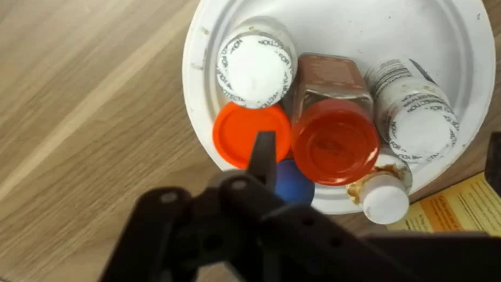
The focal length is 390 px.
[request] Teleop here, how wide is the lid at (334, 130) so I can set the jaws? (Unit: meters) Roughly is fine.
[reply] 0.04
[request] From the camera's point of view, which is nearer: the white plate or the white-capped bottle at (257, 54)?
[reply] white-capped bottle
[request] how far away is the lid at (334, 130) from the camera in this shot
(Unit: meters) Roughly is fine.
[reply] 0.20
